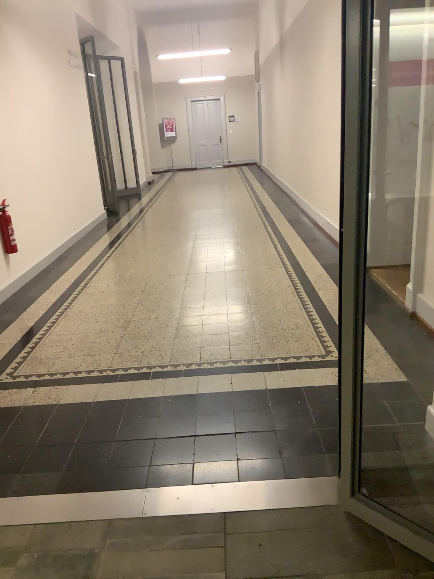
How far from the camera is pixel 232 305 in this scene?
4.01 m

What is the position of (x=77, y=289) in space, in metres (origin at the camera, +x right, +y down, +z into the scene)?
(-1.38, 0.06, 4.77)

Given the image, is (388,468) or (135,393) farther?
(135,393)

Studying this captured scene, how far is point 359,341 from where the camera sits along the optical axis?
1.61 m

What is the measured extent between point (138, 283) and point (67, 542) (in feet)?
10.3

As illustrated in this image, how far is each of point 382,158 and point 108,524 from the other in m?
3.86

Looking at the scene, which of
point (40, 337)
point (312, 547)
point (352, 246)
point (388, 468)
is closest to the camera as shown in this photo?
point (352, 246)

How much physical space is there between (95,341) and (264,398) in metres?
1.45

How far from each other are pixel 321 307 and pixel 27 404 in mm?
2243

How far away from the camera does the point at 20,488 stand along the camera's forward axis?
2.08 metres

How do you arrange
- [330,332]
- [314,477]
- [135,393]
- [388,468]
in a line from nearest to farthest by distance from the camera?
[388,468]
[314,477]
[135,393]
[330,332]

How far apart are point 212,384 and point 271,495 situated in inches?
37.9

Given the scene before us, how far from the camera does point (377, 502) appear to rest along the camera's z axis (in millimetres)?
1837

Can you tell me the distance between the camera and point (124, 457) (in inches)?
88.0

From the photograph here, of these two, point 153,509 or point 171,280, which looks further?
point 171,280

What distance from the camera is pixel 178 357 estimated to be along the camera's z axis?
3.17m

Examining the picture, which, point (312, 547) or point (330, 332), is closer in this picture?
point (312, 547)

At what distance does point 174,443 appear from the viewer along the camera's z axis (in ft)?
7.60

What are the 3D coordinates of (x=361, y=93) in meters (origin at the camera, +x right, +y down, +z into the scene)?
(0.42, -0.55, 1.38)

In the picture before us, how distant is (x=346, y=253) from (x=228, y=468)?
1147 mm

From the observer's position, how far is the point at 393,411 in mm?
1660

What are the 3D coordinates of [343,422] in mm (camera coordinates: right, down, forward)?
(458, 501, 1722)

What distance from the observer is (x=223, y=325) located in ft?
11.9
